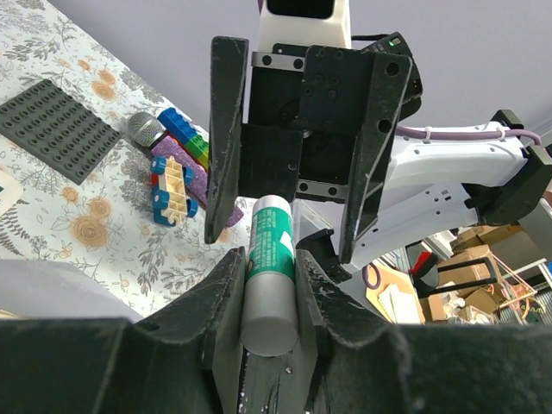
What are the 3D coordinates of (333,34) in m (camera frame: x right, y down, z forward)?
(0.036, -0.107, 0.231)

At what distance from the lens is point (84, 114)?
54.9cm

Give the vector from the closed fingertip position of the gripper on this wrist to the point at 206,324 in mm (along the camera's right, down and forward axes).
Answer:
(-12, 4, -73)

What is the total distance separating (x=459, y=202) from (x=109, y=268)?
17.76 inches

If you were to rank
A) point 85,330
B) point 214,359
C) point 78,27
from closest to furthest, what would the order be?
point 85,330 < point 214,359 < point 78,27

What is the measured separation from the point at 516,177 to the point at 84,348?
1.614 ft

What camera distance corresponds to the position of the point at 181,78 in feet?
2.44

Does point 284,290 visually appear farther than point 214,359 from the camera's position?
Yes

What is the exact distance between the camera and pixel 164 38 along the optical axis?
69.6 centimetres

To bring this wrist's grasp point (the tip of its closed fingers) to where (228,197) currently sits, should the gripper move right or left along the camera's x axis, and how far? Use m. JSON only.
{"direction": "left", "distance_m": 0.024}

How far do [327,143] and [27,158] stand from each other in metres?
0.39

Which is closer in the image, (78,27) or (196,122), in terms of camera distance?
(78,27)

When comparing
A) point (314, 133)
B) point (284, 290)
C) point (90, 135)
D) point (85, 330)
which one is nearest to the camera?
point (85, 330)

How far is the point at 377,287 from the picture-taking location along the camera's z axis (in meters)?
0.91

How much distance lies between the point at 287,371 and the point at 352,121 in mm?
443

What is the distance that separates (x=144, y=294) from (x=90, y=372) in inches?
18.23

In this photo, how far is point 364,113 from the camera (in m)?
0.21

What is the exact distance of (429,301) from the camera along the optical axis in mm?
2927

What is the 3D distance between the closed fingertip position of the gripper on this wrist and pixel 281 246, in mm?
7

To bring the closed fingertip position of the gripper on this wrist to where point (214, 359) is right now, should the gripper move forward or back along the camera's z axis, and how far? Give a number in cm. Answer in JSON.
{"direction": "back", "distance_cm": 7.6}

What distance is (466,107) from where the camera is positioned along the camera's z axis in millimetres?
771

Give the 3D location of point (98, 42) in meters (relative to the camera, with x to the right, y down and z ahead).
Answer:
(-0.338, -0.313, 0.703)

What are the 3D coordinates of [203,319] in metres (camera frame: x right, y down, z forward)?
(-0.015, 0.024, 0.078)

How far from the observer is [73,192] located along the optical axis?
1.540 ft

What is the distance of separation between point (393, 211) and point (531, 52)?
46.6 centimetres

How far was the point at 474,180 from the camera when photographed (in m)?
0.42
